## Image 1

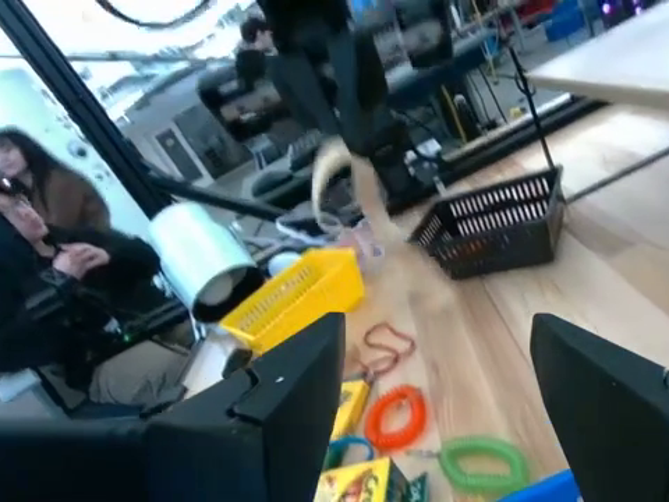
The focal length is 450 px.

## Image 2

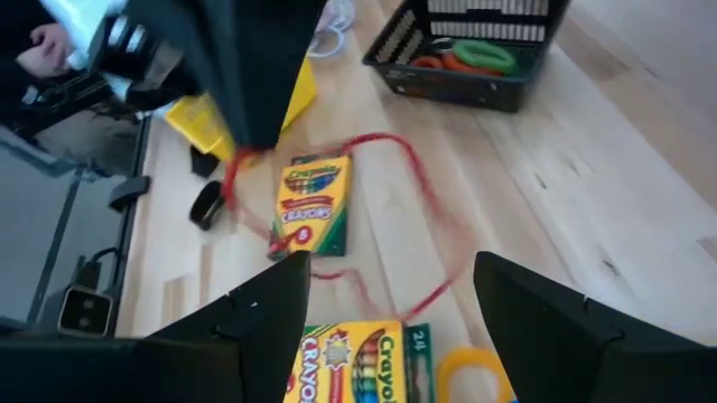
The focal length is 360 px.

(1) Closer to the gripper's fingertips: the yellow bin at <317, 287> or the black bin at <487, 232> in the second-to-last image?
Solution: black bin
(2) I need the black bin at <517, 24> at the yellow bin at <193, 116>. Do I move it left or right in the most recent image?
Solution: left
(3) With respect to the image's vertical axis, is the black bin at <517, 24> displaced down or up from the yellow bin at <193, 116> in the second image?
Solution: up
